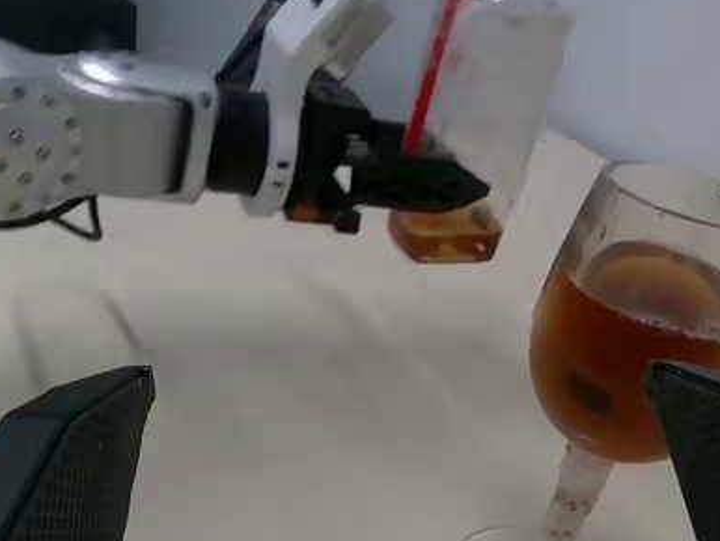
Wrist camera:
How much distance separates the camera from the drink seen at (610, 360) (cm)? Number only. 20.5
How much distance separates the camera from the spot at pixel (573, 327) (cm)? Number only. 21.2
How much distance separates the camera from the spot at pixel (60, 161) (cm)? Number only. 27.5
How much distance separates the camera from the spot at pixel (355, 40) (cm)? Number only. 30.2
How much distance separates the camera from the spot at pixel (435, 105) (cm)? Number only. 33.8
